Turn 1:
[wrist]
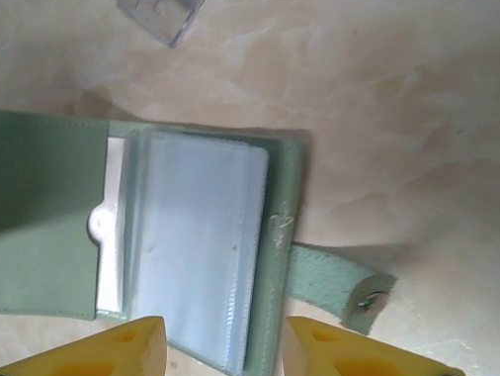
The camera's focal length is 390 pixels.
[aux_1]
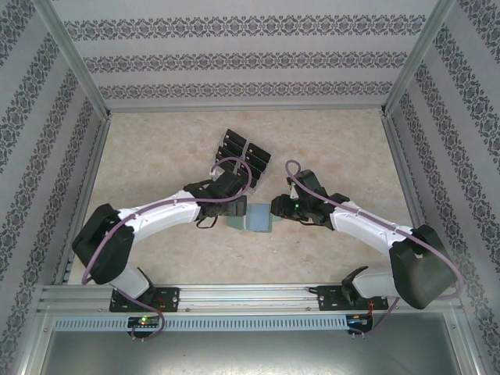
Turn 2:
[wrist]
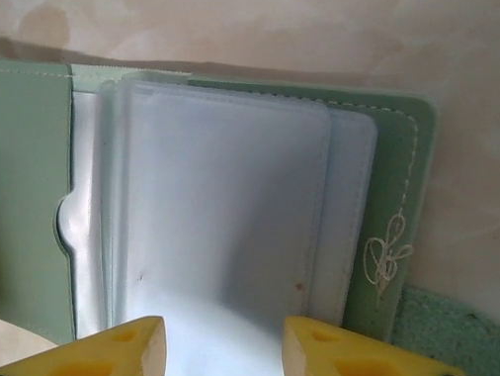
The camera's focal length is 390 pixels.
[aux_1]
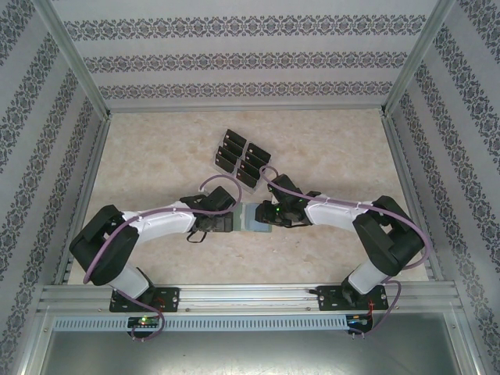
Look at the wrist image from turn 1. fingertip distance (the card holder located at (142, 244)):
111 mm
